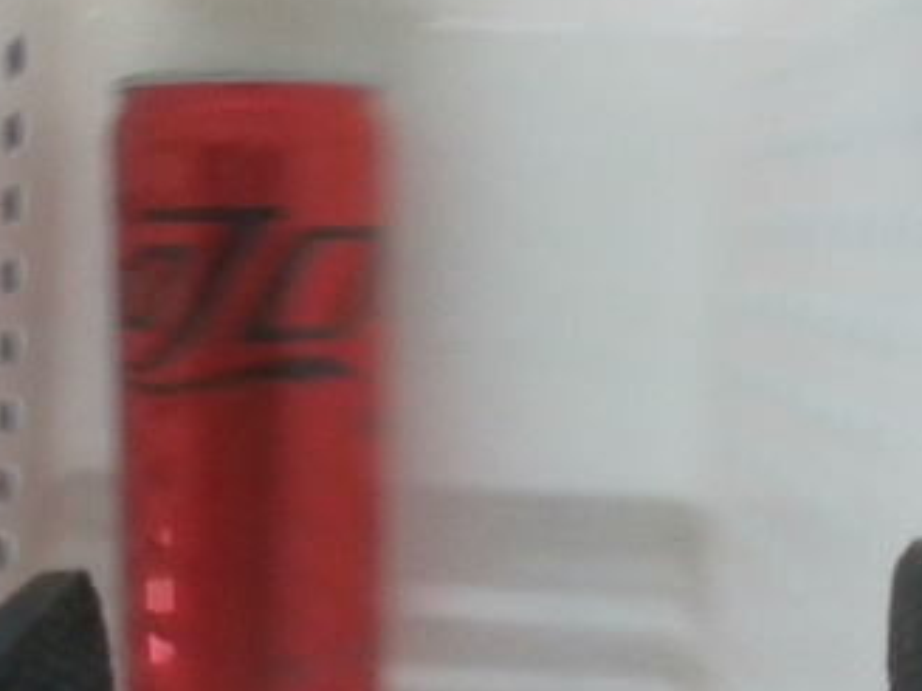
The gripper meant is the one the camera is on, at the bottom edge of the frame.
> is the gripper right of the can seen at [246, 410]
Yes or no?
Yes
> tcp to the can seen at [246, 410] along the approach axis, how far
[m]
0.112 m
